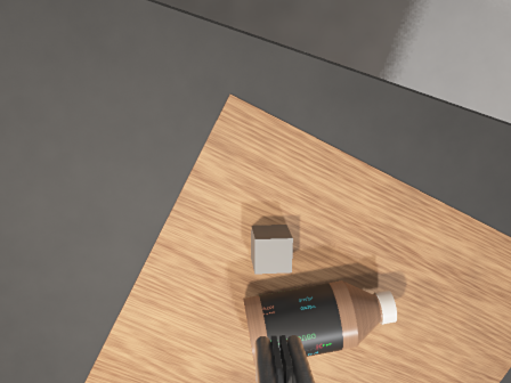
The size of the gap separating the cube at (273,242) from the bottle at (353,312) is 0.9 inches.
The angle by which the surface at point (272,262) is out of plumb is 90°.
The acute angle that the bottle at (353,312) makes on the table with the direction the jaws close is 7°.
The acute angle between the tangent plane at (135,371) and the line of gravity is 90°.
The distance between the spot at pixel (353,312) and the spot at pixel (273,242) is 3.7 inches.
